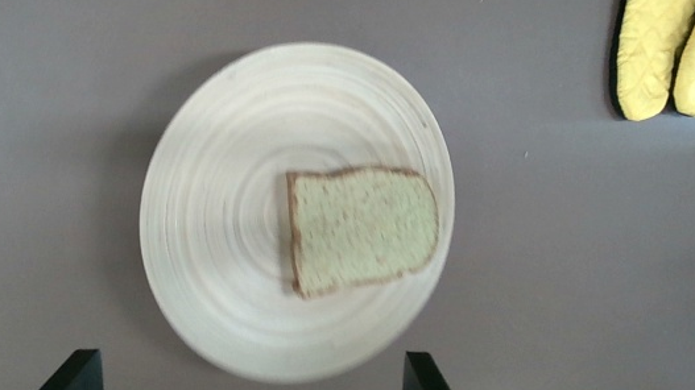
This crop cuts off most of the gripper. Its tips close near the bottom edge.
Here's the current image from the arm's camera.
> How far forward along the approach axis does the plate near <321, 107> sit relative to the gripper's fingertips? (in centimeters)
The forward offset of the plate near <321, 107> from the gripper's fingertips along the tool axis is 31.0 centimeters.
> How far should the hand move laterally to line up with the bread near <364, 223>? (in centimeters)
Laterally, the bread near <364, 223> lies away from the gripper tips by 8.4 centimeters to the right.
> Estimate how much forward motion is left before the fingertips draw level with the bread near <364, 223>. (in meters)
The approach depth from the fingertips to the bread near <364, 223> is about 0.318 meters.
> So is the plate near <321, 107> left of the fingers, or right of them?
Aligning the TCP with the plate near <321, 107> requires a shift to the right.
